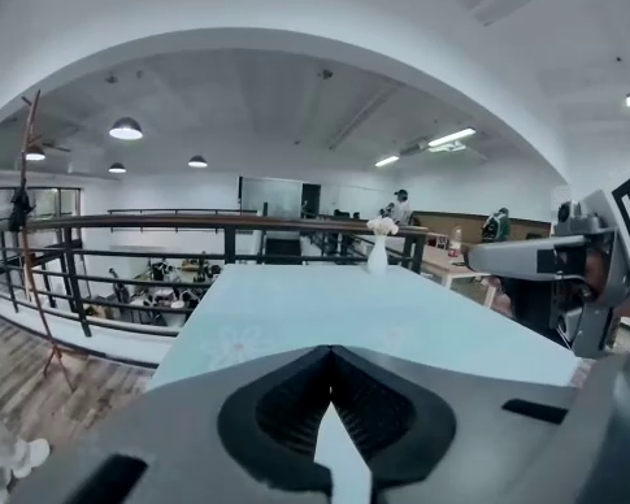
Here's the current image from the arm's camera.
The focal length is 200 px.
The scene depth at the point at (395, 286) is 0.82 metres.
The photo places the point at (250, 281) at a depth of 0.76 metres.
The camera is separated from the point at (494, 138) by 3.12 metres.
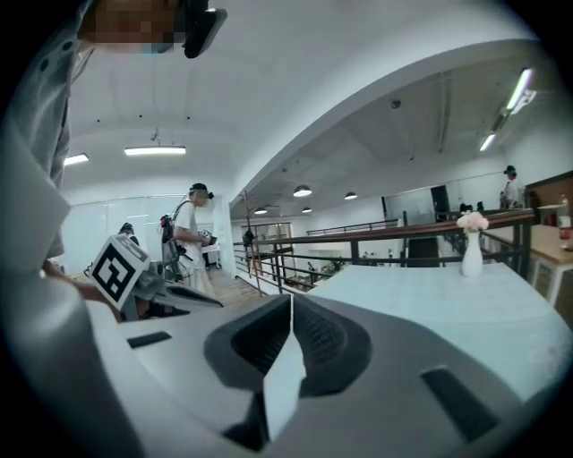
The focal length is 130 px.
The scene depth at the point at (229, 285) is 2.85 metres.
The photo places the point at (206, 119) at a depth of 2.15 metres.
The camera is separated from the point at (281, 141) by 1.62 metres.
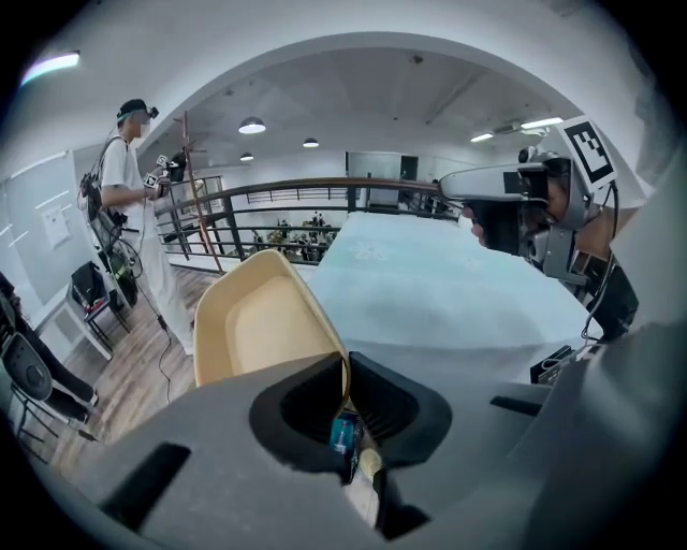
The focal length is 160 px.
The scene depth at the point at (388, 291) is 0.36 metres.
The photo places the point at (394, 318) at a depth of 0.29 metres.
The camera is separated from the point at (303, 131) by 4.51 metres.
